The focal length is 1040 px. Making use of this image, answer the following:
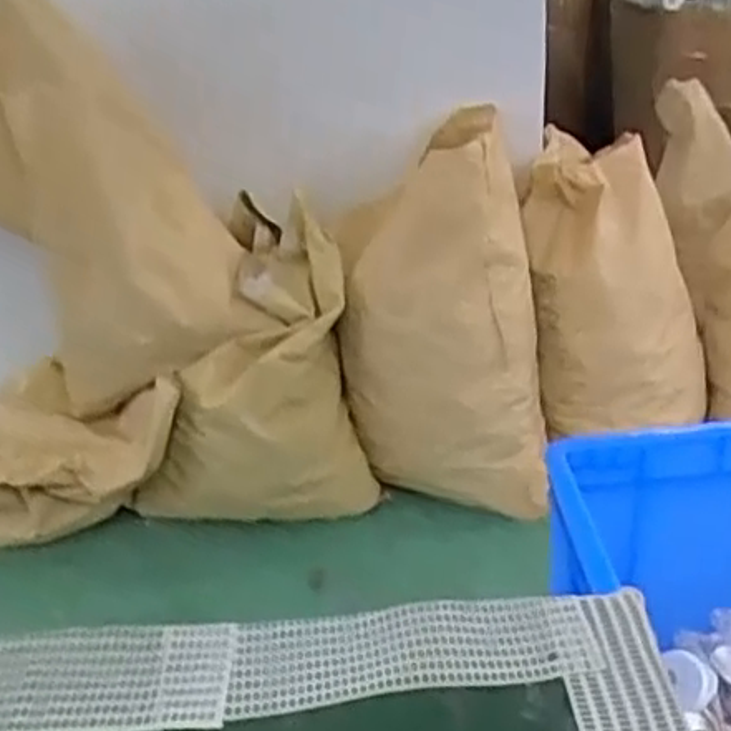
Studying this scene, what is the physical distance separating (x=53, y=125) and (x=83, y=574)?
0.773m

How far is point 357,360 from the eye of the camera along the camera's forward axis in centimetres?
178.1

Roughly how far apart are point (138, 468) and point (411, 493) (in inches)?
18.71

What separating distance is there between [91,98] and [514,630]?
1414 millimetres

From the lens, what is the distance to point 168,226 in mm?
1700

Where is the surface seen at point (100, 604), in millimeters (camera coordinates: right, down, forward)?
(-451, 408, 1795)

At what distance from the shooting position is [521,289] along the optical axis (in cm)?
169.9

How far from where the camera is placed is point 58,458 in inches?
71.46

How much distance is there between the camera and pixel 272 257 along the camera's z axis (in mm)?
1771

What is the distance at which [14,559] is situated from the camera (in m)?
2.039

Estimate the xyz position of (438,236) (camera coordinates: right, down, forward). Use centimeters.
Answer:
(10.8, -18.9, 154.8)

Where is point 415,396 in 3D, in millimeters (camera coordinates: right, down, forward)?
(79, 50, 1650)

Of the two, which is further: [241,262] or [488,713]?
[241,262]

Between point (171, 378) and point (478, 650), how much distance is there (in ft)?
4.236

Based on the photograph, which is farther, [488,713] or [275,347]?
[275,347]

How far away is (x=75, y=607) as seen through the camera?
184.9cm

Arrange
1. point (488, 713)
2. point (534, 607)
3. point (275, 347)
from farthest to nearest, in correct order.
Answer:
point (275, 347) > point (534, 607) > point (488, 713)

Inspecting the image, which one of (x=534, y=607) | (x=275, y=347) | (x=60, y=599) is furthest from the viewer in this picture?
(x=60, y=599)

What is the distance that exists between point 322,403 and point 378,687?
1.318m

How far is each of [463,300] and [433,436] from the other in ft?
0.779

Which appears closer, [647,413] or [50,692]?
[50,692]

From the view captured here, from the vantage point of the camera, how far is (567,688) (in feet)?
1.509

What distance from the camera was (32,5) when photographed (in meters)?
1.591
